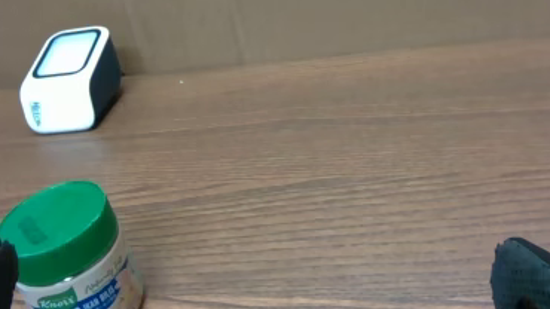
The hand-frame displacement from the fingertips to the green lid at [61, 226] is 118 mm left, 120 mm down and 147 mm forward.
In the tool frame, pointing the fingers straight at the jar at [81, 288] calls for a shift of 105 mm left and 150 mm down.
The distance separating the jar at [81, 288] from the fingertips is 224 mm.
